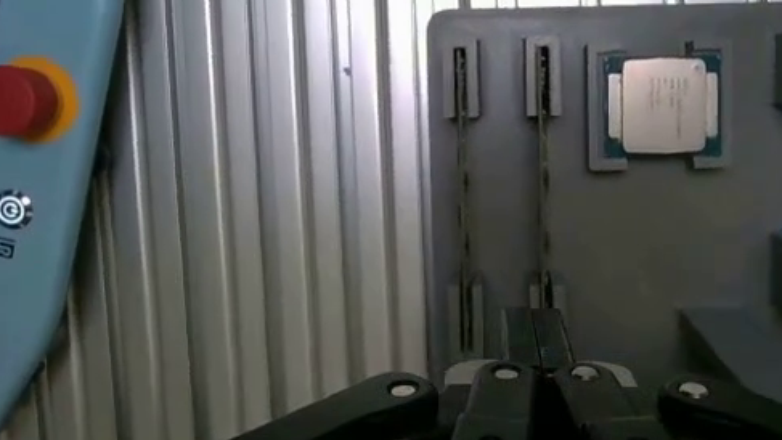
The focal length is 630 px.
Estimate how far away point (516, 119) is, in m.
0.296
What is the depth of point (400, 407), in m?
0.099
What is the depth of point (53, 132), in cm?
27.0
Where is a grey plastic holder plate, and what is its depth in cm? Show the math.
Position in the image: (655, 236)
Edge pixels: (648, 383), (650, 7)
Apparent size = √((650 - 648)² + (383 - 7)²) = 376 px
Actual size ≈ 17.9 cm
Depth = focal length · actual size / apparent size = 630 · 17.9 / 376 = 30.0 cm
